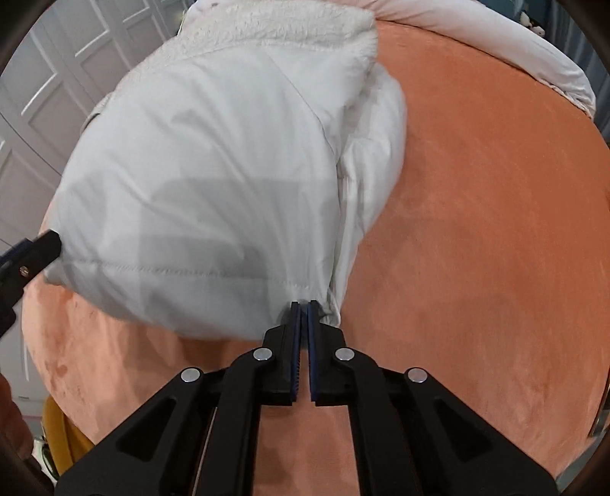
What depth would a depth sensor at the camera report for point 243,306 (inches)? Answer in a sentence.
From where the picture was taken, point 243,306 is about 4.0 inches away.
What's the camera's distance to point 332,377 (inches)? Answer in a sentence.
The distance between the lens and point 332,377 is 2.7 inches.
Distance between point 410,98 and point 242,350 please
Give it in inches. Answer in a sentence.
The 3D distance between point 410,98 and point 242,350 comes to 14.0 inches.
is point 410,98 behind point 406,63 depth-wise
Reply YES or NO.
NO
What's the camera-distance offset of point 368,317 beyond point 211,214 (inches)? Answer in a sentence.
The additional distance from the camera to point 368,317, beyond point 211,214, is 2.2 inches.
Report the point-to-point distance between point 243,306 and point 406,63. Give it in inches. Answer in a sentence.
The direct distance between point 243,306 and point 406,63 works out to 18.8 inches.
